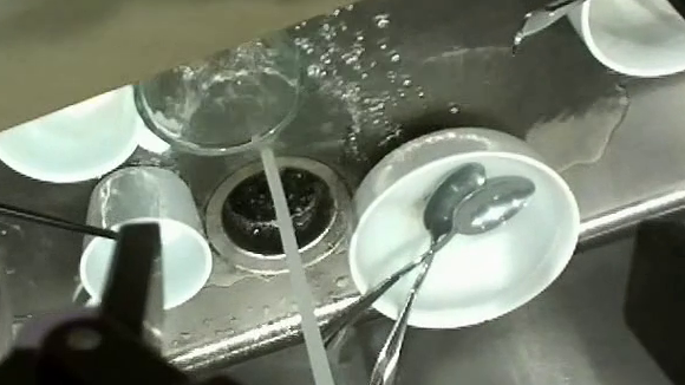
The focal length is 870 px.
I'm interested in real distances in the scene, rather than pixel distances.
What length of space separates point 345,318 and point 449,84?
0.197 metres

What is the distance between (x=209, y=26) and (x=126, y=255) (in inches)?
7.45

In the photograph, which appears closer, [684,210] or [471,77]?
[471,77]

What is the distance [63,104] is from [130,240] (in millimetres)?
196

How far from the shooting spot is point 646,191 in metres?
0.715

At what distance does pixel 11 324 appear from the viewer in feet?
1.997

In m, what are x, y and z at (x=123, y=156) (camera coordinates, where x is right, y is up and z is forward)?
(-0.130, 0.021, 0.501)

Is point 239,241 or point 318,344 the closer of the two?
point 318,344

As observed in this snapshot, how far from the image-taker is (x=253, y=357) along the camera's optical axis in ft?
2.391

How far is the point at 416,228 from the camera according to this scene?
632mm

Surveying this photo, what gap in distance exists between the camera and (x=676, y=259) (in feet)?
0.500

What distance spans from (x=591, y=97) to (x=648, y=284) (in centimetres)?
49.8

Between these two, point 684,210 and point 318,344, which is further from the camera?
point 684,210

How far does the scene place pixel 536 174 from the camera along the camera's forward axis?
60.9cm

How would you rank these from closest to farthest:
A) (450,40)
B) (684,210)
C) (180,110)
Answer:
(180,110)
(450,40)
(684,210)

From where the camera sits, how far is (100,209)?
1.819 ft

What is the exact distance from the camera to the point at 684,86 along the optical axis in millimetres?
650

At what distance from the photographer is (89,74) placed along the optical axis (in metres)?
0.318

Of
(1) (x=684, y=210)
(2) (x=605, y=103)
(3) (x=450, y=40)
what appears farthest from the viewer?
(1) (x=684, y=210)

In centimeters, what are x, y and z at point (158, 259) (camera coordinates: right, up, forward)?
(-3.1, -1.1, 14.3)

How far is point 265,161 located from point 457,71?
0.472 ft

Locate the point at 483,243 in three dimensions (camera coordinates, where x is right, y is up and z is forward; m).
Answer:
(0.101, -0.037, 0.654)

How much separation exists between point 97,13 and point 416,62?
31.4 cm
